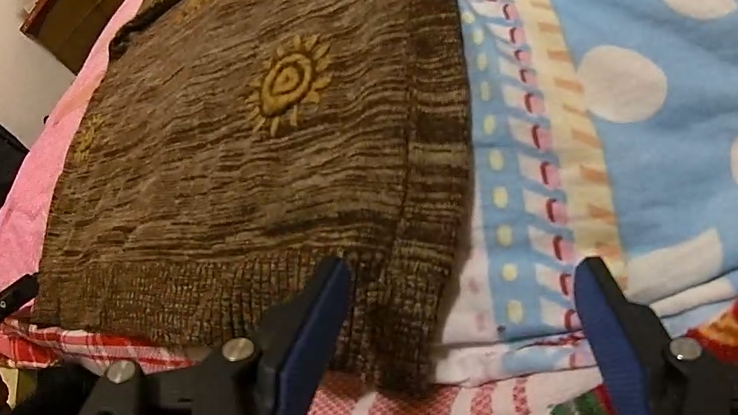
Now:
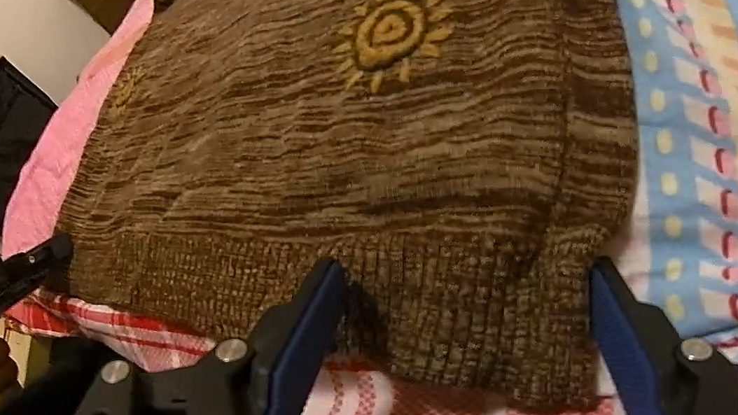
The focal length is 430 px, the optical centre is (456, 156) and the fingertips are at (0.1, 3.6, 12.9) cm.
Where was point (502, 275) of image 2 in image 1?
[352, 279]
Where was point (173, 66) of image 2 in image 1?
[126, 115]
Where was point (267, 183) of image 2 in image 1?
[198, 215]
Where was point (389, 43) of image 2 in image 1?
[284, 93]
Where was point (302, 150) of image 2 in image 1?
[222, 186]
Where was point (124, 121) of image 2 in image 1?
[87, 165]
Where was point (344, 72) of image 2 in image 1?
[252, 119]
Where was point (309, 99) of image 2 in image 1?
[228, 143]
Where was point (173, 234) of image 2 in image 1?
[130, 262]
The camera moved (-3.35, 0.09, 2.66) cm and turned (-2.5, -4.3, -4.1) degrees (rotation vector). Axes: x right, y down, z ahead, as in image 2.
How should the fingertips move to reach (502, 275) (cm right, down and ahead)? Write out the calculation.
Same point in image 1: (352, 279)
Lens distortion: small
Without the rotation = (352, 279) rotated by (2.5, 4.3, 4.1) degrees = (379, 251)
Disparity in x = 379 - 502 = -123 px
Pixels from centre = 379 - 456 = -77 px
Depth = (focal length * move right - pixels from centre * move ahead) / disparity = (430 * (-3.35) - (-77) * 2.66) / (-123) = (-1440.5 - (-204.82)) / (-123) = -1235.68 / (-123) = 10.0 cm
Right of the camera = (x - centre x) * depth / focal length = (502 - 456) * 10.0 / 430 = 1.1 cm
Down from the camera = (y - centre y) * depth / focal length = (275 - 156) * 10.0 / 430 = 2.8 cm
Offset = (right, down, depth) - fingertips = (1.1, 2.8, 10.0) - (0.1, 3.6, 12.9) = (1.0, -0.8, -2.9) cm
If I closed now, would that point be between the fingertips? maybe
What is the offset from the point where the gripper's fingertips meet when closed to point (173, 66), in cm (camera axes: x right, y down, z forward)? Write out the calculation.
Same point in image 1: (126, 115)
Lens distortion: large, but it has little effect on this depth
Without the rotation = (126, 115) rotated by (2.5, 4.3, 4.1) degrees = (177, 77)
Disparity in y = 77 - 66 = 11 px
Pixels from centre = 77 - 156 = -79 px
Depth = (focal length * move down - pixels from centre * move ahead) / disparity = (430 * 0.09 - (-79) * 2.66) / 11 = (38.7 - (-210.14)) / 11 = 248.84 / 11 = 22.6 cm
Right of the camera: about -18.0 cm
Down from the camera: about -5.7 cm
Offset = (right, down, depth) - fingertips = (-18.0, -5.7, 22.6) - (0.1, 3.6, 12.9) = (-18.1, -9.3, 9.7) cm
If I closed now, would that point be between the fingertips? no
